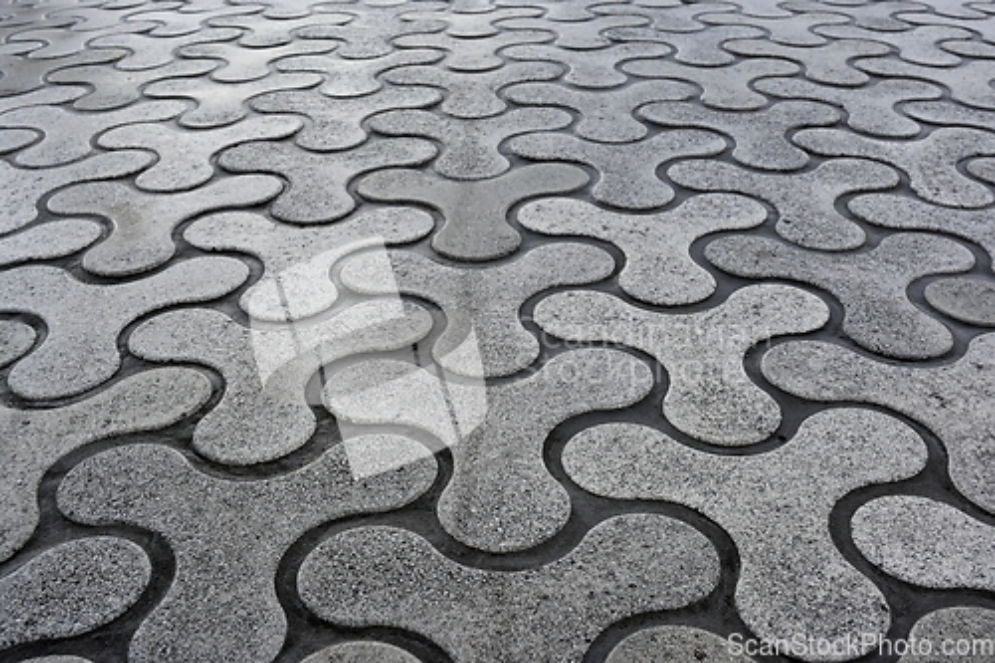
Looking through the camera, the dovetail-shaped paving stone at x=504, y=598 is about 75.9 cm away.
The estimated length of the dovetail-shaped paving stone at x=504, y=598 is 24.0 cm.
